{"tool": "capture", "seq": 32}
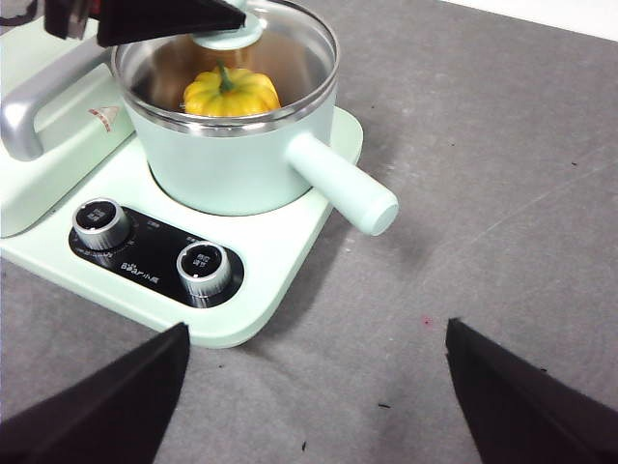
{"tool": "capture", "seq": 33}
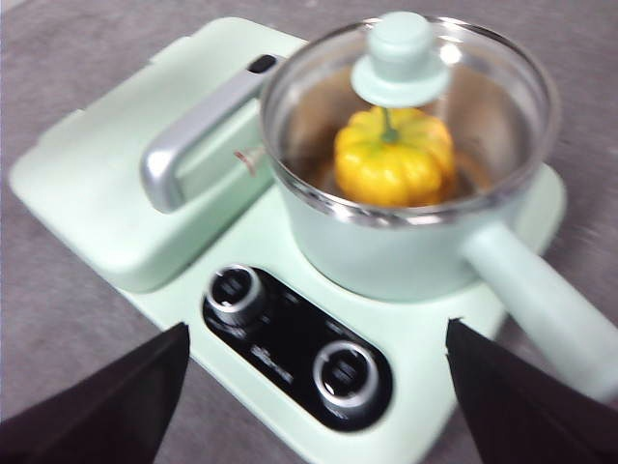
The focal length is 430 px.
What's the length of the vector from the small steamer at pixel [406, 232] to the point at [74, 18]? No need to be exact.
672 millimeters or so.
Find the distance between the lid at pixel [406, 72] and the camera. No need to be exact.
It's 209 millimeters away.
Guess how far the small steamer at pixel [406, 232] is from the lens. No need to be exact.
Close to 205 millimeters.
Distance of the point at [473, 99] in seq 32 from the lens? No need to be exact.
Approximately 527 millimeters.
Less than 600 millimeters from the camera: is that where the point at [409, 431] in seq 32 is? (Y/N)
Y
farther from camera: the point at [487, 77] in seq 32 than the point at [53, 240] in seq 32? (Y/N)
Y
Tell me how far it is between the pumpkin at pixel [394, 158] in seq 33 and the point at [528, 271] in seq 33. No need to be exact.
Close to 106 millimeters.
